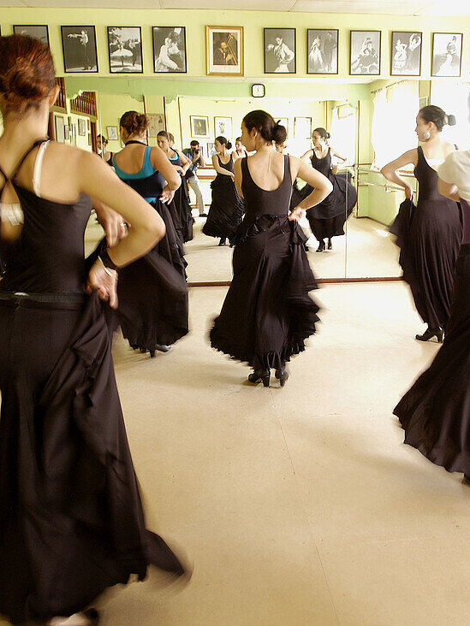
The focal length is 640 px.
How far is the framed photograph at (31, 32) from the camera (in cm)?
612.5
